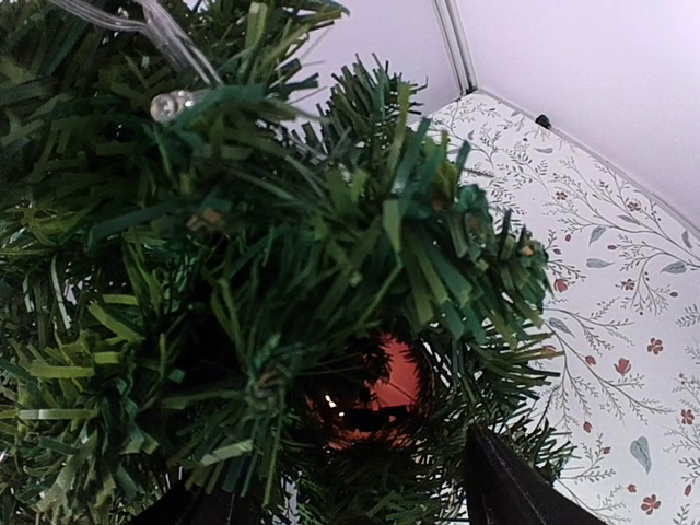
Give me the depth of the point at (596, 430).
24.4 centimetres.
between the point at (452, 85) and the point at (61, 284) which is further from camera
The point at (452, 85).
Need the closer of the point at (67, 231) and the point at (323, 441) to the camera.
The point at (67, 231).
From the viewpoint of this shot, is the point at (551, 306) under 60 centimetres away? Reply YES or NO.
YES.
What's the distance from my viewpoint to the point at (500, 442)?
7.9 centimetres.
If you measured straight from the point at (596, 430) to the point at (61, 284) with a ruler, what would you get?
35.5 centimetres.
